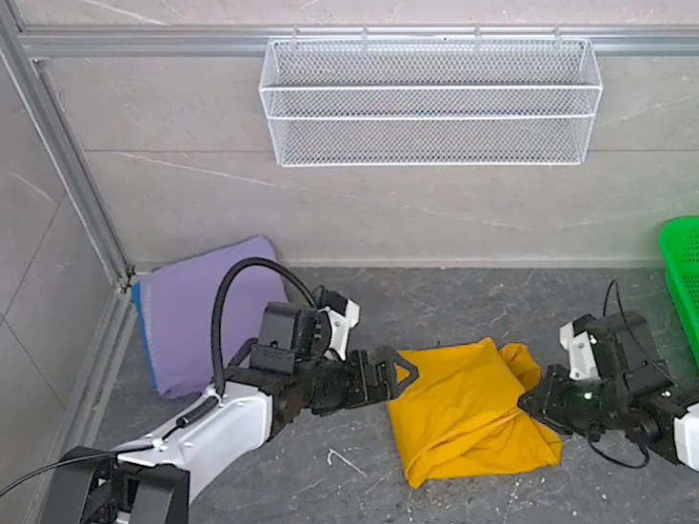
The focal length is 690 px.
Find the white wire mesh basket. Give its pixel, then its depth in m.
(319, 110), 0.900 m
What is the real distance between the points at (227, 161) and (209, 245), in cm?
18.2
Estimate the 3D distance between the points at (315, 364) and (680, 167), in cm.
69.1
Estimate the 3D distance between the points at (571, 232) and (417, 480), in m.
0.533
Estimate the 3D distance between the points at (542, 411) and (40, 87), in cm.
81.6
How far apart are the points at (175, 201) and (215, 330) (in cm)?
52.5
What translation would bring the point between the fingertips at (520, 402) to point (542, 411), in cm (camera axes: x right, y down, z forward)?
0.9, -0.2, -11.1
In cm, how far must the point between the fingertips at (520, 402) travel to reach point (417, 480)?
17.8
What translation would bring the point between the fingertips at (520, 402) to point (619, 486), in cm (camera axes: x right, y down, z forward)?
14.5, 12.2, 5.4
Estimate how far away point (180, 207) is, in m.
1.165
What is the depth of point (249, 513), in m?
0.939
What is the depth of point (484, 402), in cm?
100.9
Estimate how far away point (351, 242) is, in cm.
122.4
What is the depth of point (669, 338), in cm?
113.8
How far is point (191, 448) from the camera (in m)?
0.549
